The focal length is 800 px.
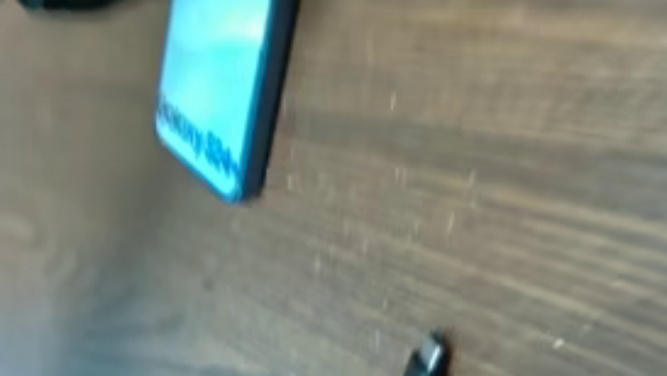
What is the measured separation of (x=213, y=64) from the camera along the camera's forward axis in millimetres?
288

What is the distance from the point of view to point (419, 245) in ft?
0.71

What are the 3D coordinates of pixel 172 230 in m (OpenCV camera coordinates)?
(-0.067, 0.018, 0.339)

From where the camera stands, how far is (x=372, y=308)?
23.2 centimetres

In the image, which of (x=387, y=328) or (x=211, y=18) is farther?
(x=211, y=18)

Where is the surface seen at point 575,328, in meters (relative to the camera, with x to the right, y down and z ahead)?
(0.055, 0.031, 0.176)

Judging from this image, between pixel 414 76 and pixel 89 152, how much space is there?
248mm

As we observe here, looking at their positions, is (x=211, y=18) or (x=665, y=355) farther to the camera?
(x=211, y=18)

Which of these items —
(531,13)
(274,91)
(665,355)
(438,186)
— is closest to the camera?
(665,355)

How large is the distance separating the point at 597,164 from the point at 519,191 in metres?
0.02

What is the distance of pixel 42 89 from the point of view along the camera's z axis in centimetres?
47.4

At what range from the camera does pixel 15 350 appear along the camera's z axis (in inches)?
20.94

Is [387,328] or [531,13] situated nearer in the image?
[531,13]

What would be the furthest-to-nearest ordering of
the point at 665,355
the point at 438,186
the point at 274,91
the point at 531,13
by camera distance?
the point at 274,91 → the point at 438,186 → the point at 531,13 → the point at 665,355

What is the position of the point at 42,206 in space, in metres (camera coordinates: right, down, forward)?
(-0.172, 0.011, 0.481)

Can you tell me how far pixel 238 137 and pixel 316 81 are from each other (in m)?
0.04

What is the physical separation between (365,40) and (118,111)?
0.19 metres

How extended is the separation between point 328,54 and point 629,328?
0.409 feet

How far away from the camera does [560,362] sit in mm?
179

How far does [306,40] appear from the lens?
0.25 metres

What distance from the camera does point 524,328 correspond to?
0.19 meters

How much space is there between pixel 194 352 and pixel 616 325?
0.655 feet

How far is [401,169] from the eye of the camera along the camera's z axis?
220 mm
